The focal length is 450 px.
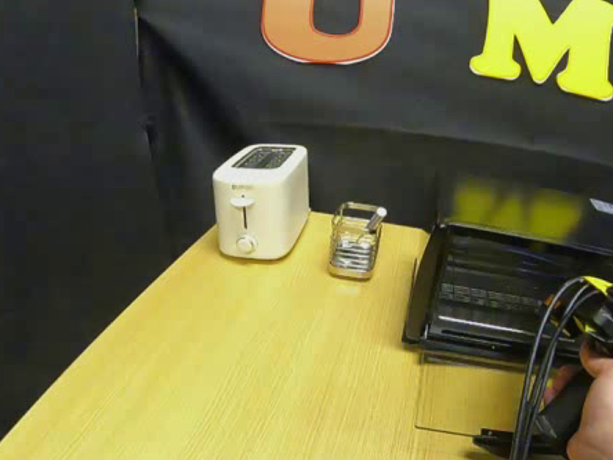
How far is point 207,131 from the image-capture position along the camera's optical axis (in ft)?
3.00

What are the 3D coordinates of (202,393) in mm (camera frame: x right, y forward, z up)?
(-112, 421, -189)

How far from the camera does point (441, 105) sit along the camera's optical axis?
814 millimetres

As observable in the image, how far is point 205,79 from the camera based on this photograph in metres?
0.85

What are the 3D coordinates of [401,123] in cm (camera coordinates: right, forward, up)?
(18.2, 84.2, 24.5)

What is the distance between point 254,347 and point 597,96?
85.1 centimetres

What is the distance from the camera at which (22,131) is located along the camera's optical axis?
0.64 metres

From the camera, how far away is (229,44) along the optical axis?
0.82 metres

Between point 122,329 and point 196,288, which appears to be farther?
point 196,288

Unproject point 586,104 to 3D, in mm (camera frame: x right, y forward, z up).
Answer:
(558, 743, 321)

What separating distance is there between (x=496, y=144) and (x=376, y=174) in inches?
10.11

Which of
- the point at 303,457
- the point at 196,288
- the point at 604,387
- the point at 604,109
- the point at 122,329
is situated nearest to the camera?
the point at 604,387

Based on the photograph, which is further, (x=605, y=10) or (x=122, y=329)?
(x=605, y=10)

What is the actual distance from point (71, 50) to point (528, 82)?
0.87 meters

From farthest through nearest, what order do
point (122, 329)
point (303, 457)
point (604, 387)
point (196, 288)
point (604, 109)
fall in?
point (604, 109)
point (196, 288)
point (122, 329)
point (303, 457)
point (604, 387)

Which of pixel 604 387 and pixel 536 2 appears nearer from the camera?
pixel 604 387

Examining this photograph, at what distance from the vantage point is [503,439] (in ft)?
1.07

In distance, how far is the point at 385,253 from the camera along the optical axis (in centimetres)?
72.6

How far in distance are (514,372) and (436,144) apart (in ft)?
1.79

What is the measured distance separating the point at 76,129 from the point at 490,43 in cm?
80.8

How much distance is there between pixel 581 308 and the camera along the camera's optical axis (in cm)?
27.1

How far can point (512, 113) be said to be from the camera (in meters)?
0.79

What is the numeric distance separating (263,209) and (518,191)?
357 mm
